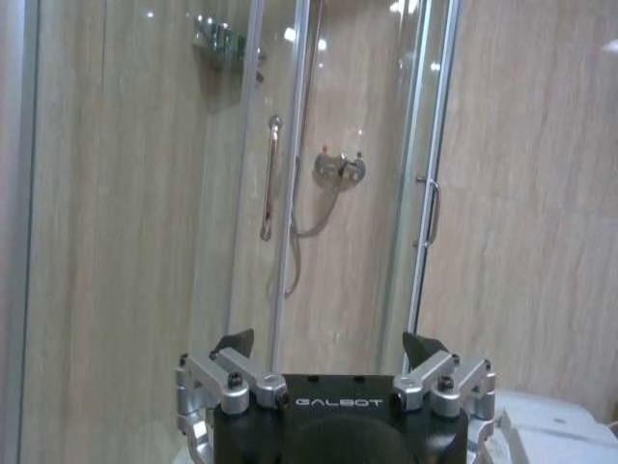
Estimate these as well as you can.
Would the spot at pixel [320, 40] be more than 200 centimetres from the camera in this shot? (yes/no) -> no
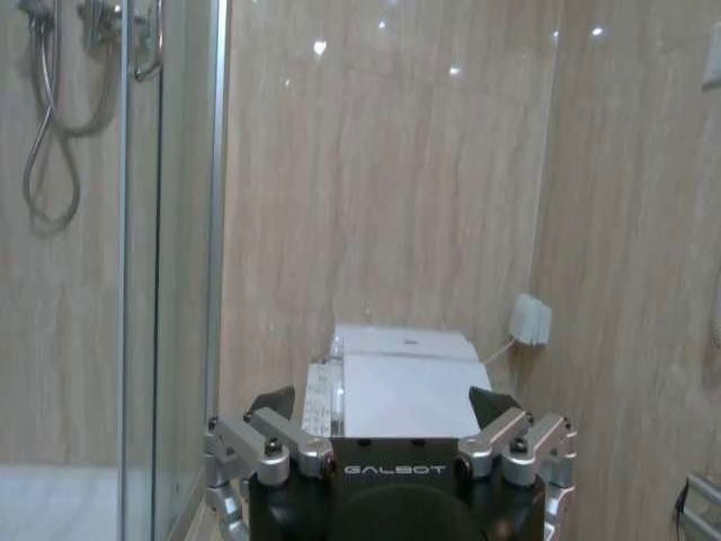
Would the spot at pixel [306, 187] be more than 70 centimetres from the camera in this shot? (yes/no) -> yes
